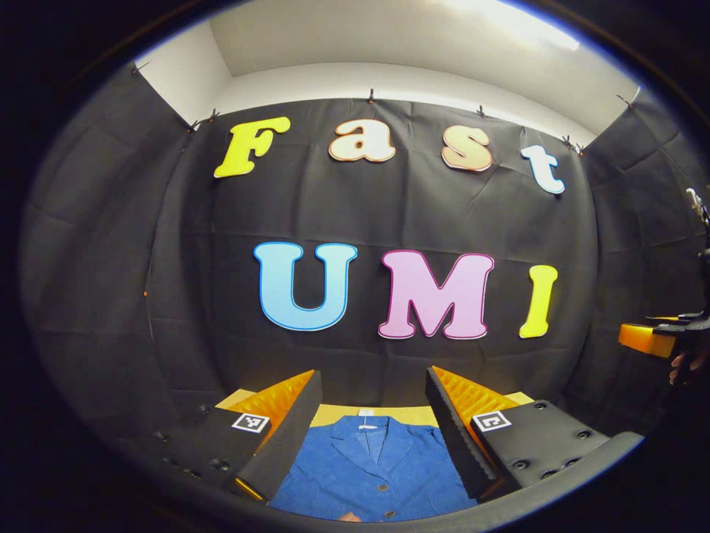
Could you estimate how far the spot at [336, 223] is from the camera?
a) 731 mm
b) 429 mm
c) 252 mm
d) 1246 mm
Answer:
a
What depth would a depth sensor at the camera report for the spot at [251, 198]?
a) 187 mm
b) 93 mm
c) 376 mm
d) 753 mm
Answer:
d
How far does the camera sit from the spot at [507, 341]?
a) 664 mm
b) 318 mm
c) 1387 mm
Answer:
a
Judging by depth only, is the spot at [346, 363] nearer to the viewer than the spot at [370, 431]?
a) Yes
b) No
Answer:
b
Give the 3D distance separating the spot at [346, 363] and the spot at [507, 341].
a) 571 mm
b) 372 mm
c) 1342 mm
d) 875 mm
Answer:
a
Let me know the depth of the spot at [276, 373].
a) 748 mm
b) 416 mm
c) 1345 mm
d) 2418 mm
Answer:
a
